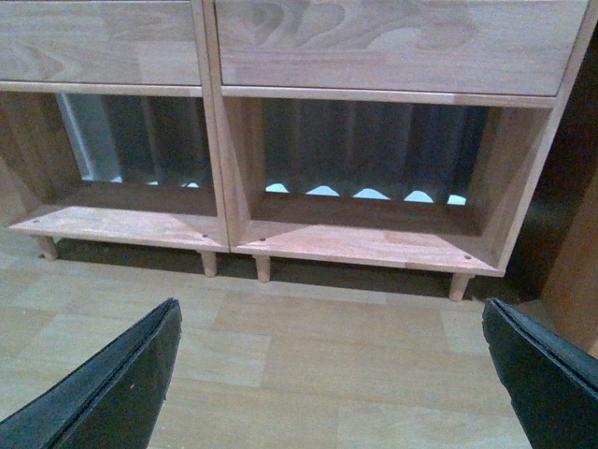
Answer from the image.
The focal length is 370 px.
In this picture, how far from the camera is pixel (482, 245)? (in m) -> 0.871 metres
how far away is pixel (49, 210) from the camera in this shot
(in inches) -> 39.4 inches
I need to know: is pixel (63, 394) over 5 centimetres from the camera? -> Yes
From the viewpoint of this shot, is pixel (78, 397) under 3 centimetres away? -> No
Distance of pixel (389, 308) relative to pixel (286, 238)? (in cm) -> 28.8 centimetres
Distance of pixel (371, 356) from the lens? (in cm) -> 72.9 centimetres
